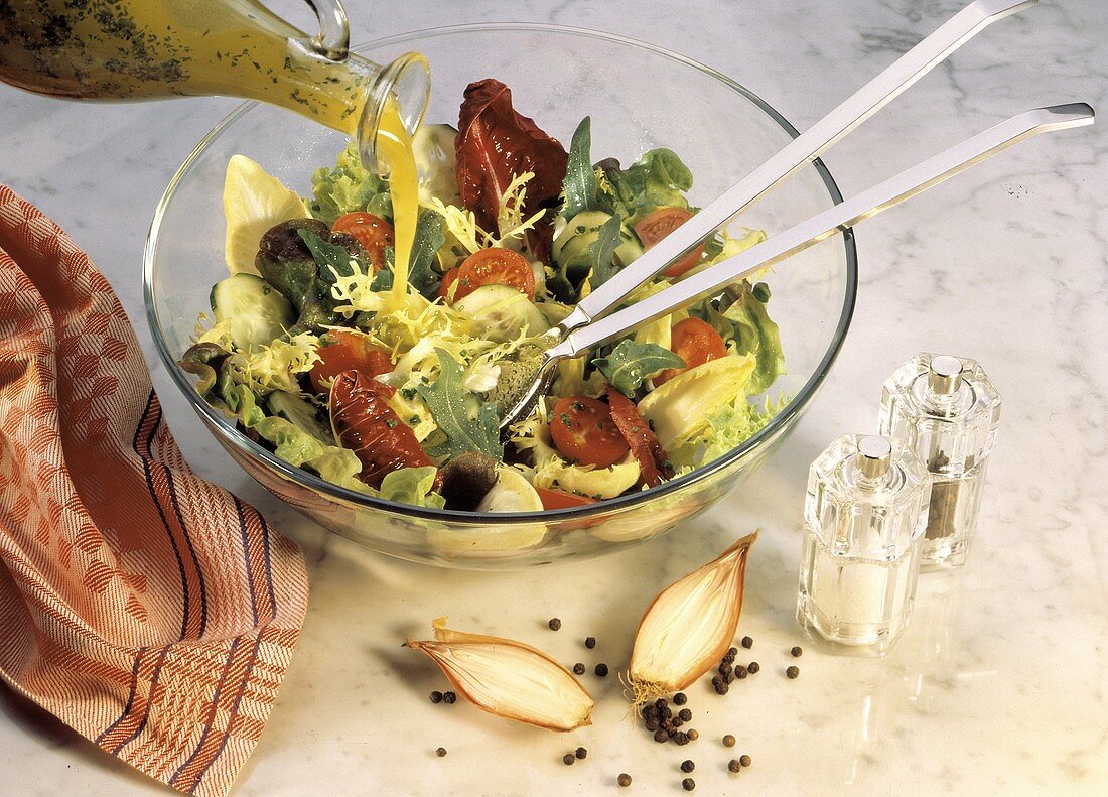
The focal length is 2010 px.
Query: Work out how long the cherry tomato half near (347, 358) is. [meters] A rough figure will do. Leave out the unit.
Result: 0.03
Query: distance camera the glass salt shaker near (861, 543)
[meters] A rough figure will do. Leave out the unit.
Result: 0.71
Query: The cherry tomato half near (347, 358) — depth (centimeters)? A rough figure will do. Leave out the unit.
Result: 76
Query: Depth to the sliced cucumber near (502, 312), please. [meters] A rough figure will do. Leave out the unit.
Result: 0.77
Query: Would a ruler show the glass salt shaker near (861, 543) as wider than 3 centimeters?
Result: Yes
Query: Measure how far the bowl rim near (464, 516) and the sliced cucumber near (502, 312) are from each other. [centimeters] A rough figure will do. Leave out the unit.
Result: 13
